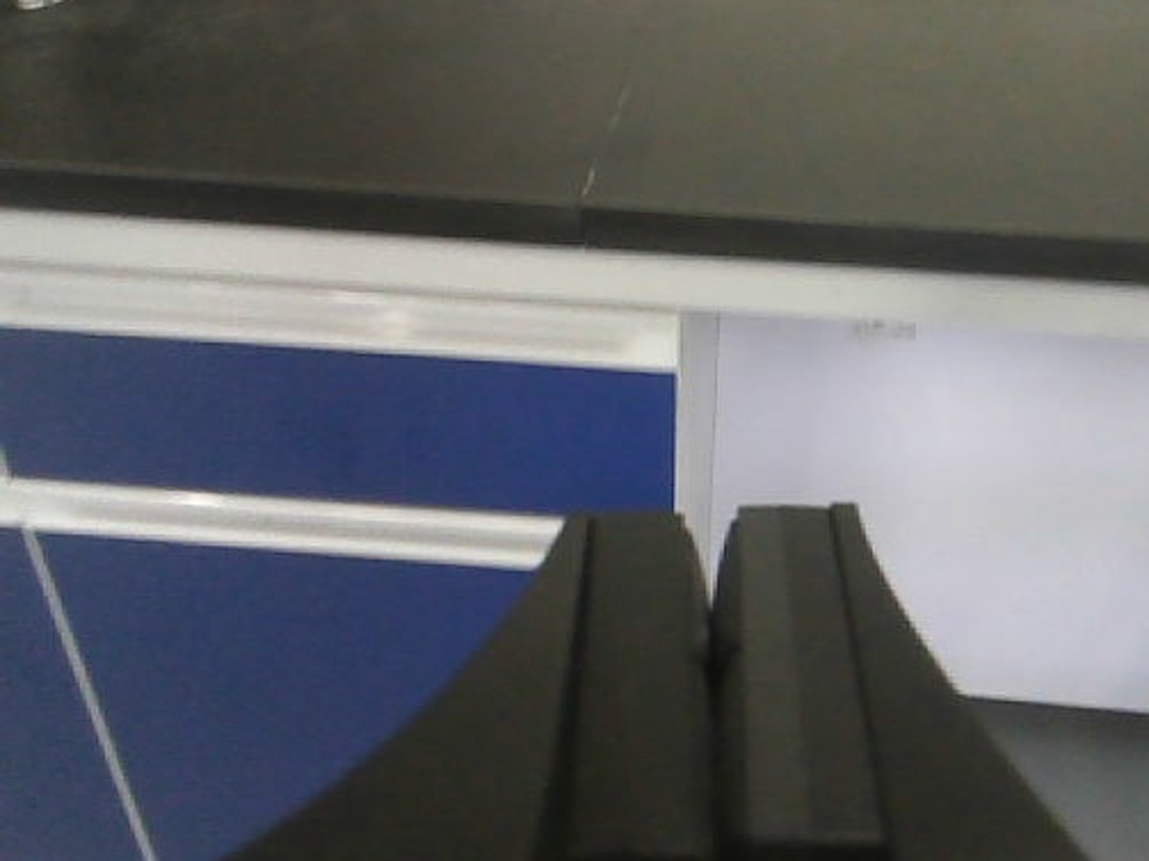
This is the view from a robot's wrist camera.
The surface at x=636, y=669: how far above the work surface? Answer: Its height is 172mm.
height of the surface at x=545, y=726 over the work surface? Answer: It's 178mm up.
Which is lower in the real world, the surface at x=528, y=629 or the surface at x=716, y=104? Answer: The surface at x=716, y=104 is lower.
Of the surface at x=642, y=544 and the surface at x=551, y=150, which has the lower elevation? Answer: The surface at x=551, y=150 is lower.
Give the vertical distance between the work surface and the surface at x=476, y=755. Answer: Its height is 180mm.
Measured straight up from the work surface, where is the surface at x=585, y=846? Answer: Its height is 177mm.
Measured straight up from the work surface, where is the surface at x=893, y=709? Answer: It's 178mm up.
